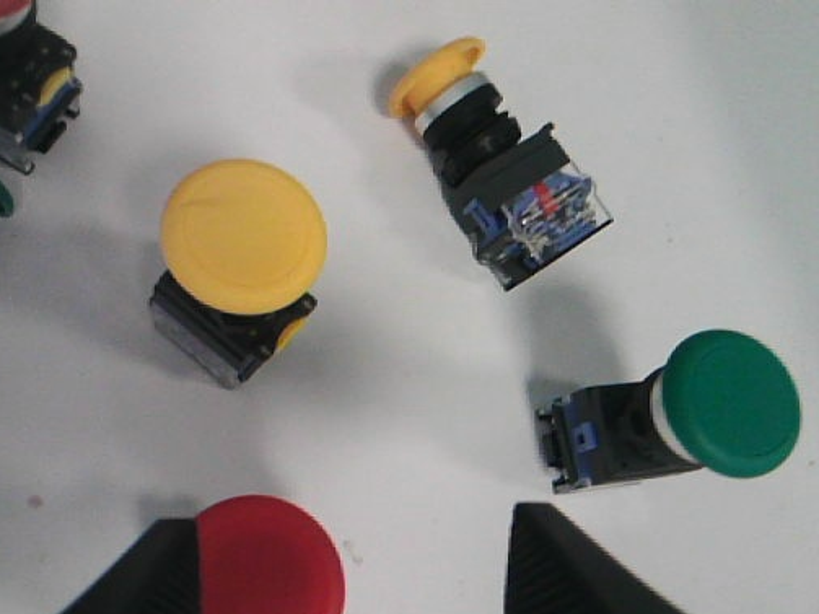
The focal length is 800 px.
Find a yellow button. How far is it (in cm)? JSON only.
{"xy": [243, 228], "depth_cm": 18.7}
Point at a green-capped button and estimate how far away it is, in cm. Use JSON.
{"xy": [728, 391], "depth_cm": 21.0}
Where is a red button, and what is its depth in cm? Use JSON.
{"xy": [272, 574], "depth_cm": 17.4}
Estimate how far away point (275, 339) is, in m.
0.218
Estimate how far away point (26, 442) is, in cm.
23.6
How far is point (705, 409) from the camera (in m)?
0.208
